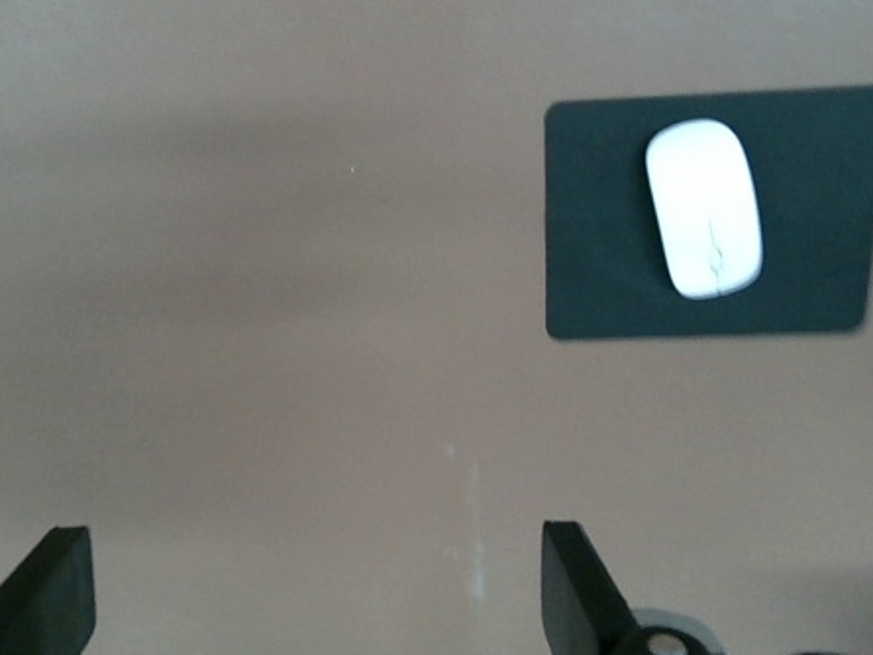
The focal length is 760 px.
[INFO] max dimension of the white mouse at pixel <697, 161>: 11.3 centimeters.
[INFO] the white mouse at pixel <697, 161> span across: 5.7 centimeters.
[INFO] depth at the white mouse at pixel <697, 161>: 45.7 centimeters.
